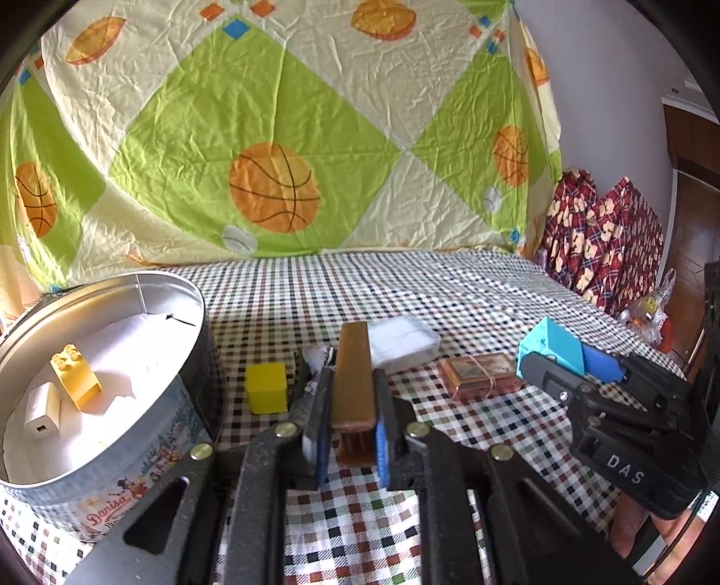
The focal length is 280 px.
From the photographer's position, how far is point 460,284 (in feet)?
1.418

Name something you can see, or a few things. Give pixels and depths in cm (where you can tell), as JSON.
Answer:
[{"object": "yellow toy brick", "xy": [74, 376]}, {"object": "basketball-print sheet", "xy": [275, 135], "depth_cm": 36.6}, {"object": "yellow cube", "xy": [267, 388], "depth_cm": 17.7}, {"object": "round tin", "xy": [135, 455]}, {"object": "brown card pack", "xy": [479, 376], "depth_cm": 20.7}, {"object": "white charger", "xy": [43, 410]}]

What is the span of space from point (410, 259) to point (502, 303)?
0.671 feet

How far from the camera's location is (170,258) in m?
0.418

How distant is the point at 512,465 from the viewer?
5.7cm

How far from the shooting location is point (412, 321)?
0.269 metres

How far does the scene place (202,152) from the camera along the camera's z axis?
337 millimetres

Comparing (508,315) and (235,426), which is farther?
(508,315)

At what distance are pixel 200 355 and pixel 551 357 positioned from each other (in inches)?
8.16

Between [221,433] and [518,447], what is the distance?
214 mm

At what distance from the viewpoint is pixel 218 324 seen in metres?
0.285

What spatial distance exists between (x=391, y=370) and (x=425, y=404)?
1.64 inches

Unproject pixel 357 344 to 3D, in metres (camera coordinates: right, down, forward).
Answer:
(0.003, 0.019, 0.138)

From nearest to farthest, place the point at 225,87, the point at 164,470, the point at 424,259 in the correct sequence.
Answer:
the point at 164,470, the point at 225,87, the point at 424,259

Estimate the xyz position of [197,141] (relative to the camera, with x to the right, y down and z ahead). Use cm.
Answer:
(-24.3, -26.2, 32.4)

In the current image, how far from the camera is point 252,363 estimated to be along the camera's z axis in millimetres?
233

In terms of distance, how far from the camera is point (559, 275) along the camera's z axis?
63.3 centimetres

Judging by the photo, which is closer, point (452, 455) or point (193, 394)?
point (452, 455)
